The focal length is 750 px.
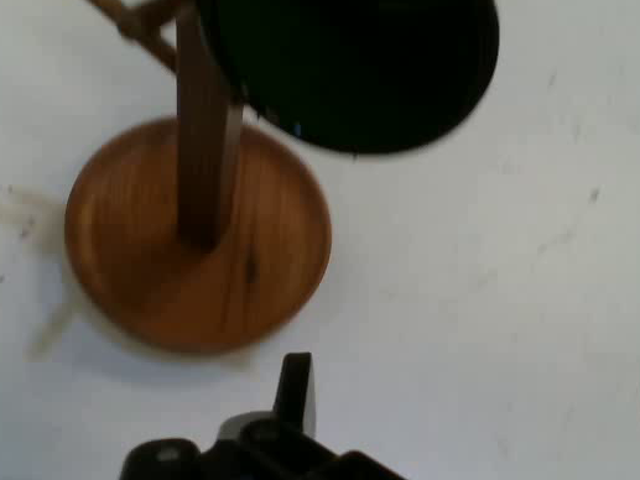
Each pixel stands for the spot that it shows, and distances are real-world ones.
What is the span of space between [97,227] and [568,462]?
0.30 metres

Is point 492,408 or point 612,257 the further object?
point 612,257

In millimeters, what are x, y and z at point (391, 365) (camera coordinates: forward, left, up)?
(434, -42, -73)

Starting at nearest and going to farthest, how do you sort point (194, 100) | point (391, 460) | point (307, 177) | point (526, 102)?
point (194, 100), point (391, 460), point (307, 177), point (526, 102)

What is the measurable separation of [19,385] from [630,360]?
354 millimetres

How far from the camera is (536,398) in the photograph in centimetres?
43.8

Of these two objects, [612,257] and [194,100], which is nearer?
[194,100]

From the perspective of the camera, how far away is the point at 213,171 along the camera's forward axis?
0.36m

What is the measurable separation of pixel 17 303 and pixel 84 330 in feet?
0.13

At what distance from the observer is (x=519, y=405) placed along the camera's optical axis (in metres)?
0.43

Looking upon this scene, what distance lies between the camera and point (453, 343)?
0.45 meters

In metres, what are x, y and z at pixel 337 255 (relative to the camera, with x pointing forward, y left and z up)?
(0.464, -0.011, -0.010)

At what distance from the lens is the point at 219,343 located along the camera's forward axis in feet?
1.35

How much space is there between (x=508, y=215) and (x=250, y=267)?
0.18 meters

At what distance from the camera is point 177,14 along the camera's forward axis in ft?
0.77

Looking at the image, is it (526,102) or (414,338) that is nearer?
(414,338)

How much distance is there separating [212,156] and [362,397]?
6.43 inches

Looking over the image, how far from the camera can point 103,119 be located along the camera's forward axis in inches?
19.22

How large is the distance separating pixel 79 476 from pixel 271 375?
10.9cm

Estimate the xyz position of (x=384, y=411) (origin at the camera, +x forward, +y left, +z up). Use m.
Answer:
(0.420, -0.036, -0.096)

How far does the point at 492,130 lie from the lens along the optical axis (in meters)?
0.54

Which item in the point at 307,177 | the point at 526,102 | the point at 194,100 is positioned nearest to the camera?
the point at 194,100

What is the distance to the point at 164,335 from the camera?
40.8 cm
